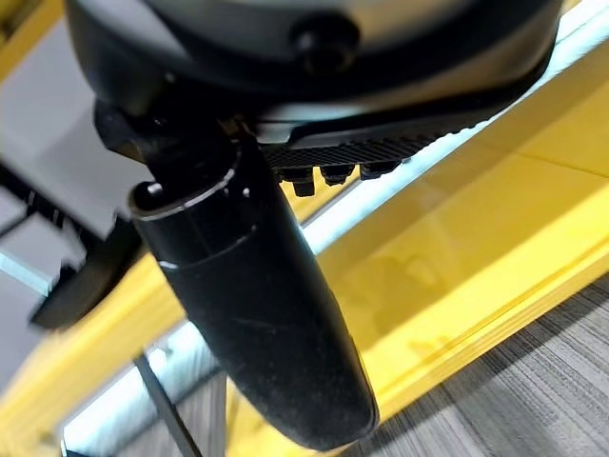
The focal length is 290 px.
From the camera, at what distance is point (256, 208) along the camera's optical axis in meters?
0.056

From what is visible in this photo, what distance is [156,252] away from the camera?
0.056m

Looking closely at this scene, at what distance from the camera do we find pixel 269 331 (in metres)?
0.062

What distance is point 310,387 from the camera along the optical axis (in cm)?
7.0

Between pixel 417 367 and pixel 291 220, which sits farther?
pixel 417 367

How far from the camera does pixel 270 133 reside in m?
0.060

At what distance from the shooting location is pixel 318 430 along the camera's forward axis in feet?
0.254

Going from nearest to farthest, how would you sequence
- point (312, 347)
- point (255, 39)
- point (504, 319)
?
point (255, 39)
point (312, 347)
point (504, 319)

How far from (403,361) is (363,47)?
0.495 m

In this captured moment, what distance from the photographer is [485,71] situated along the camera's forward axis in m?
0.051

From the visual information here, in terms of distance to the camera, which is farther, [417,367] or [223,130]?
[417,367]

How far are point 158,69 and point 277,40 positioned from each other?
0.79 inches

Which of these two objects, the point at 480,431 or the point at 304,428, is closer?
the point at 304,428

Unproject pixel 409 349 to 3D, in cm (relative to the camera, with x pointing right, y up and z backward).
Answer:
(17.2, -18.2, -46.5)

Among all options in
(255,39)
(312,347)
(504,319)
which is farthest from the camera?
(504,319)

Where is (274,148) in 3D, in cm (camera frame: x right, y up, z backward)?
(-0.7, 2.1, -6.6)

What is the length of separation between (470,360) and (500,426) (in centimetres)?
19.3

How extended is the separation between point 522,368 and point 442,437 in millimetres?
196

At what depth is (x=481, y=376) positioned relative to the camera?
0.558m

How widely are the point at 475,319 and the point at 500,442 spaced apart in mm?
233

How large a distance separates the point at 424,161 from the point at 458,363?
522 millimetres

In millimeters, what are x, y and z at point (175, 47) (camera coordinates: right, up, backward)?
(-20, 30, -44)

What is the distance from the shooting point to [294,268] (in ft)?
0.202
